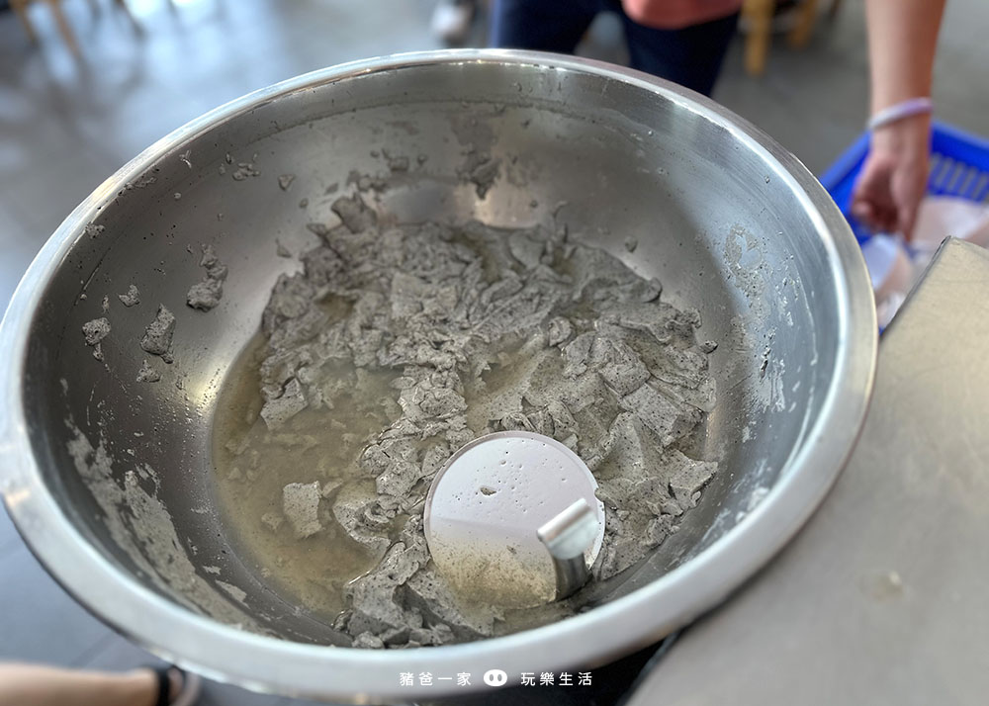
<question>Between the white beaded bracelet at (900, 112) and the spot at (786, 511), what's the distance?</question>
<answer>45.6 centimeters</answer>
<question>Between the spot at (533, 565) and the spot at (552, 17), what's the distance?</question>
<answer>59.3 centimeters</answer>
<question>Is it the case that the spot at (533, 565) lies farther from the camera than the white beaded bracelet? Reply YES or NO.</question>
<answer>NO</answer>
